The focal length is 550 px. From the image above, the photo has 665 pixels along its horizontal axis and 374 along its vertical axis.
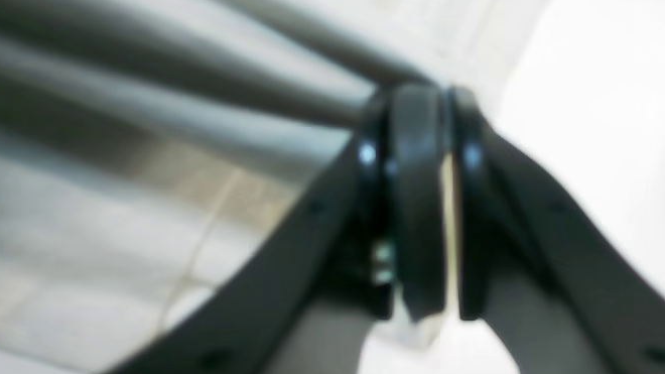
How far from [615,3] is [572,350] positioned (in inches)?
7.18

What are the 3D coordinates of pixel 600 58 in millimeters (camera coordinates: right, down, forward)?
(104, -50, 199)

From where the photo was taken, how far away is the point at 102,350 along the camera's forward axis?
0.17 m

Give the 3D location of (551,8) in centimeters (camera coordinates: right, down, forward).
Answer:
(8.1, -6.7, 19.3)

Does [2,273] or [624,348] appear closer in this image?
[624,348]

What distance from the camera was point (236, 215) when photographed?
171mm

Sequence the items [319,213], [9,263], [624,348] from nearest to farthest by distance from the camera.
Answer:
[624,348] < [319,213] < [9,263]

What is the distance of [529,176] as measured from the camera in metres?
0.09

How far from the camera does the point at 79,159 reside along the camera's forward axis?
0.16 metres

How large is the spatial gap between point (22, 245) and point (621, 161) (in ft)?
0.66

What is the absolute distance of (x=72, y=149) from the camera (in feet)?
0.53

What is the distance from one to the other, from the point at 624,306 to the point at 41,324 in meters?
0.16

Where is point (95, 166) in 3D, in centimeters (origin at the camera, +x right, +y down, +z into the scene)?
(-6.2, -0.6, 16.4)

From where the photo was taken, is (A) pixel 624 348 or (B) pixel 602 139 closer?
(A) pixel 624 348

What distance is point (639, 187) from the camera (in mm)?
208

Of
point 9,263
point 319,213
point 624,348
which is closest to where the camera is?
point 624,348

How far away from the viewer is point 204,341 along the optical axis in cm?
6.6

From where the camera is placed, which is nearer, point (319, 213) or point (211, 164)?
point (319, 213)

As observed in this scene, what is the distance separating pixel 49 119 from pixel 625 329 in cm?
14.9

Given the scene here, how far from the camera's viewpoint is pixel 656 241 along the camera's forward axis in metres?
0.21

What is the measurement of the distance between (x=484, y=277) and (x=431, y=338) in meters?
0.11

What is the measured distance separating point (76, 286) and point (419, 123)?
0.388ft

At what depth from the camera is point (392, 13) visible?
0.591 ft
